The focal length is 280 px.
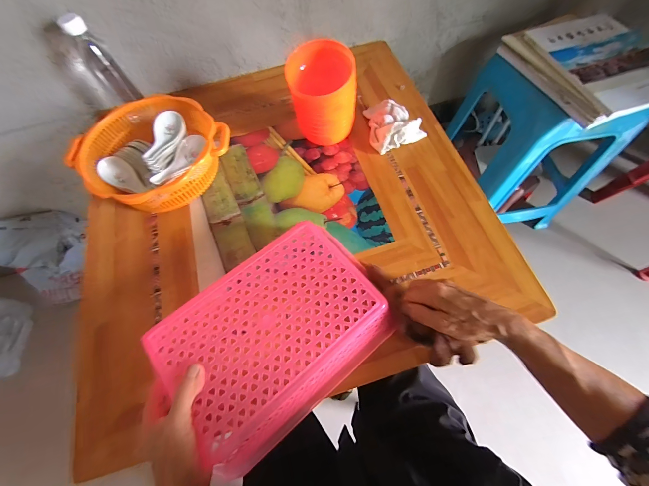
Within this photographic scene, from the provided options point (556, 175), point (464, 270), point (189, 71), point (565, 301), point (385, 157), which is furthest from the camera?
point (565, 301)

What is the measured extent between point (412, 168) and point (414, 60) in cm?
40.7

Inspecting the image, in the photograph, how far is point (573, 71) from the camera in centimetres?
58.1

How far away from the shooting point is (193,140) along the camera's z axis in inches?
19.62

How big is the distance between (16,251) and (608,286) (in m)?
1.84

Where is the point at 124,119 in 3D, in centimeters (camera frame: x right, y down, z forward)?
(-37.2, -23.1, 52.5)

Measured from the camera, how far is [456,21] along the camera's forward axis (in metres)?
0.67

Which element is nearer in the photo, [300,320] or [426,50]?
[300,320]

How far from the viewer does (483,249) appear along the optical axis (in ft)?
1.45

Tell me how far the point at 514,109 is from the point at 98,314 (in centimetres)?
92.4

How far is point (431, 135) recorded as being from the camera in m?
0.53

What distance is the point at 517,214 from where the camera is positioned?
936mm

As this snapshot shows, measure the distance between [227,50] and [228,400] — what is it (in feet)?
2.14

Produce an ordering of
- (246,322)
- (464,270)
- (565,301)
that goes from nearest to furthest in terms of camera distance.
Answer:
(246,322) → (464,270) → (565,301)

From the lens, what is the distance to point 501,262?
0.43 m

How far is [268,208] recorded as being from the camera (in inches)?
19.37

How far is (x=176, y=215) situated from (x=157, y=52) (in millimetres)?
343

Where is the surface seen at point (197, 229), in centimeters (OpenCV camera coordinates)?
(-21.8, -2.3, 48.5)

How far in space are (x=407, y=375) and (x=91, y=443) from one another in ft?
1.40

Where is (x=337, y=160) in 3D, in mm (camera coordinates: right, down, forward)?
(25, -156, 528)

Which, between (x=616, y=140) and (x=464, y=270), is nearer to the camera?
(x=464, y=270)

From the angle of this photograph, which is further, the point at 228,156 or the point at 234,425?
the point at 228,156

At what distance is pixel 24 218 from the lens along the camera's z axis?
0.78m
